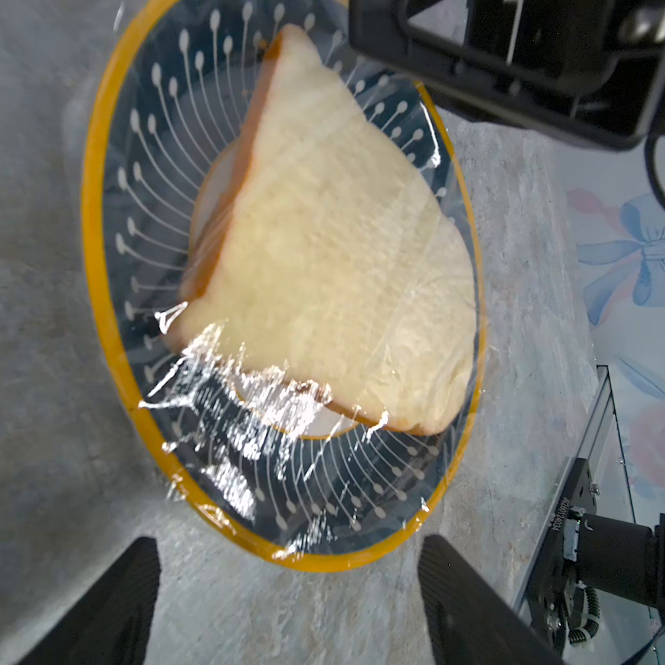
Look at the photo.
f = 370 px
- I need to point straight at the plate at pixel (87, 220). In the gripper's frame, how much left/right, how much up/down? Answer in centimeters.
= left by 5 / up by 7
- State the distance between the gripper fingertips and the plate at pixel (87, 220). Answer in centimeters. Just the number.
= 9
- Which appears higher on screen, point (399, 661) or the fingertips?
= the fingertips
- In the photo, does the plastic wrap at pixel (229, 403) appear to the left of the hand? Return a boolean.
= true
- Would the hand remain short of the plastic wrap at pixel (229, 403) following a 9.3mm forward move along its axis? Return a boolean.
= true
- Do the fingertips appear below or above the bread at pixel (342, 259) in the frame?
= below
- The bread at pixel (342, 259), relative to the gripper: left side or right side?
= right
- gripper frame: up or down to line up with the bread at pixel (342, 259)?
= up
